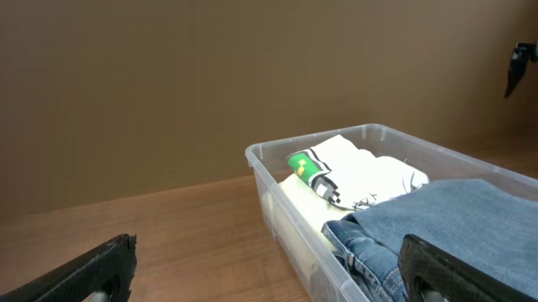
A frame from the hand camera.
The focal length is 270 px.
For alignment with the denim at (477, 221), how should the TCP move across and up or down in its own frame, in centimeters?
Move 20.4cm right and 10.8cm down.
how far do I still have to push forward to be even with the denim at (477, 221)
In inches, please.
The denim at (477, 221) is 5.5in ahead.
